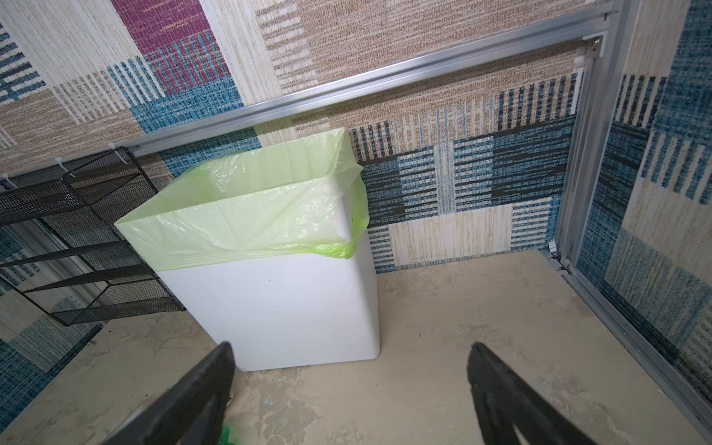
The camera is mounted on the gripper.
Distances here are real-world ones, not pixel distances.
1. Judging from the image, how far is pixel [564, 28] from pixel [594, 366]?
Roughly 43.3 centimeters in a straight line.
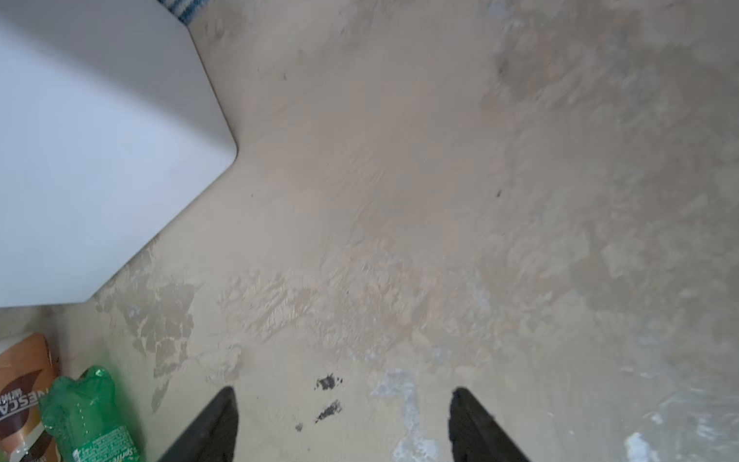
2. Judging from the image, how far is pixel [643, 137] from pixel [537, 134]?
Roughly 5.2 centimeters in a straight line.
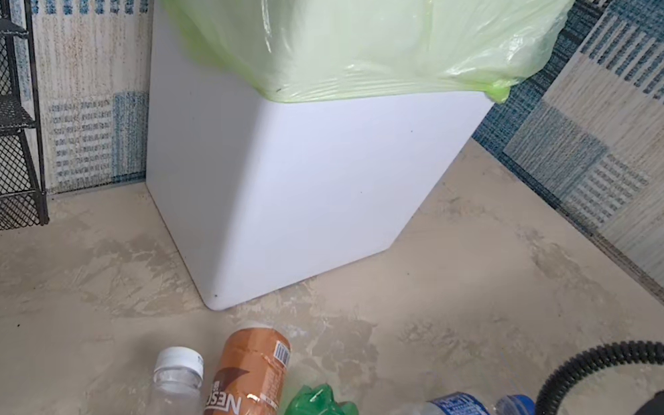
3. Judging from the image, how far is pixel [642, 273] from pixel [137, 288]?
Roughly 76.3 centimeters in a straight line.
